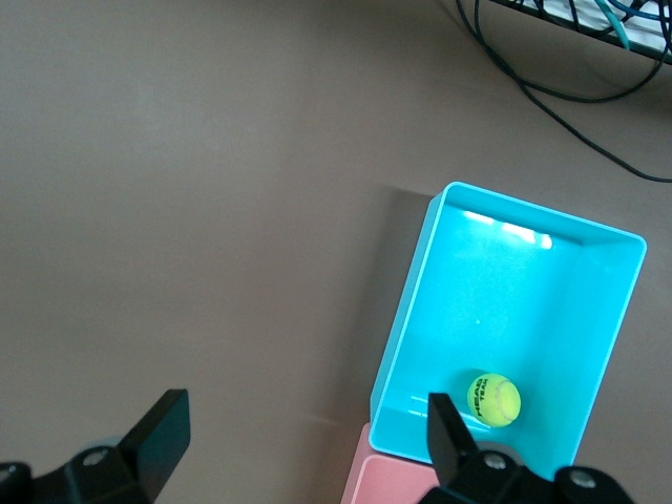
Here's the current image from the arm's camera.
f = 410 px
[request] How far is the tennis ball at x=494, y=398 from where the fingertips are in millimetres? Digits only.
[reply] 407
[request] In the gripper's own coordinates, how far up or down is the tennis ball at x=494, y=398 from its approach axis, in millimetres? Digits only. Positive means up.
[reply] -156
